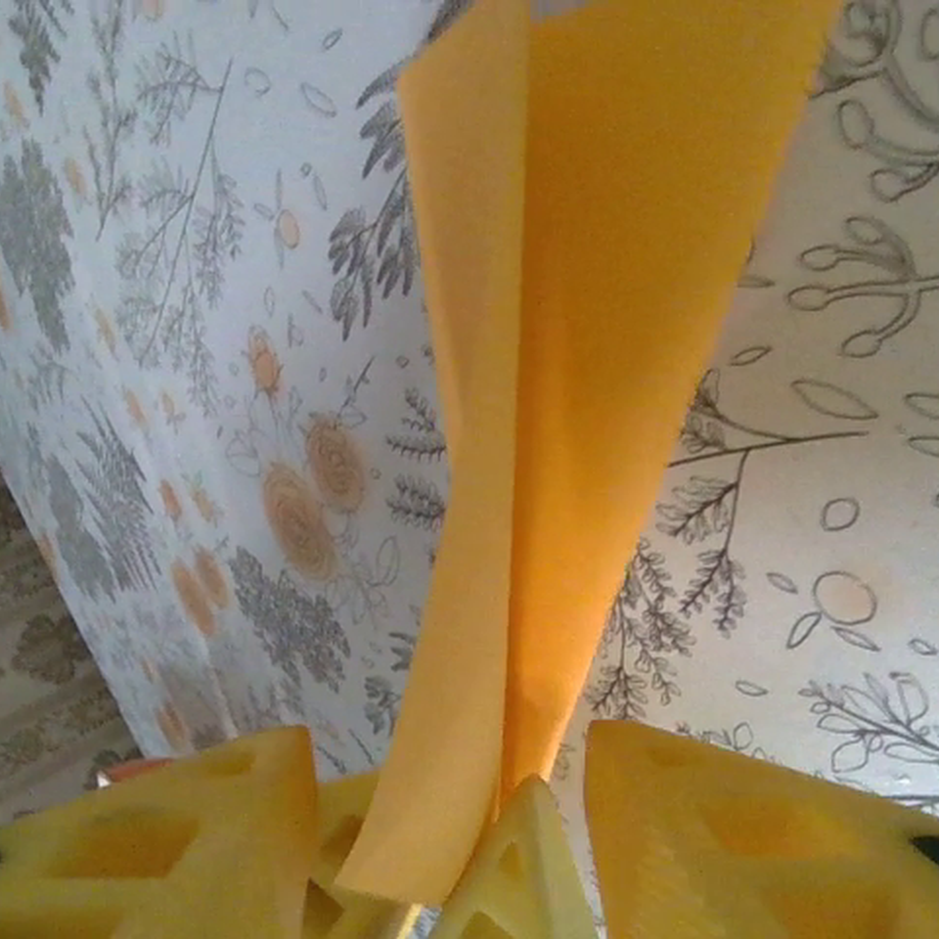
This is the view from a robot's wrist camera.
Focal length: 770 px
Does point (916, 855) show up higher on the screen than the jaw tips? no
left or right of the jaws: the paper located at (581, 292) right
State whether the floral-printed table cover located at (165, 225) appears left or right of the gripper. left
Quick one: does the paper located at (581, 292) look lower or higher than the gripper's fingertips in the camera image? higher
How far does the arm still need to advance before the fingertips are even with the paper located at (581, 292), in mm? ~45 millimeters
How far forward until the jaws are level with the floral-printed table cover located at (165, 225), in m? ~0.185 meters
